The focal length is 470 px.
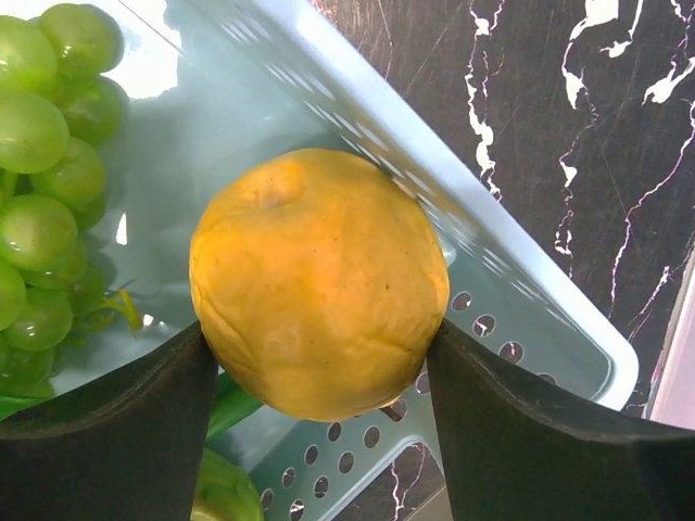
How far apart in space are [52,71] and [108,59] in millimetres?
19

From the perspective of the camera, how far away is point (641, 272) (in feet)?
0.76

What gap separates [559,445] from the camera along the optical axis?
0.06m

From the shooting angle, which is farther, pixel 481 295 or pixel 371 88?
pixel 481 295

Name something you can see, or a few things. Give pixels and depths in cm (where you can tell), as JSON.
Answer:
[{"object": "yellow-orange fruit", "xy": [318, 288], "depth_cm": 10.2}, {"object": "basket", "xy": [519, 304]}]

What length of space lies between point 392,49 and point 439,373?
0.341ft

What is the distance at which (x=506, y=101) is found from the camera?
0.570ft

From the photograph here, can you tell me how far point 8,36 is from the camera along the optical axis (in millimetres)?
99

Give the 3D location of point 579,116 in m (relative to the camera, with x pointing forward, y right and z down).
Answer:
(0.185, 0.089, -0.056)

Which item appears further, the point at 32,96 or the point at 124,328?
the point at 124,328

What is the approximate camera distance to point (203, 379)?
0.12m

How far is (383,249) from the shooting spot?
0.11 m

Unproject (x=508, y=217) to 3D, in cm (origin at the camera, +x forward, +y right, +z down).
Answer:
(9.4, 3.2, -0.8)

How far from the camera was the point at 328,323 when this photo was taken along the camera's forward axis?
0.10 m

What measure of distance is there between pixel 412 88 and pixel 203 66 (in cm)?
6.9

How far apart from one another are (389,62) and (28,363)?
0.466 feet

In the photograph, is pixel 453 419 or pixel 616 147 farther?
pixel 616 147

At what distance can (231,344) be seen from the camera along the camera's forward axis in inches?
4.34
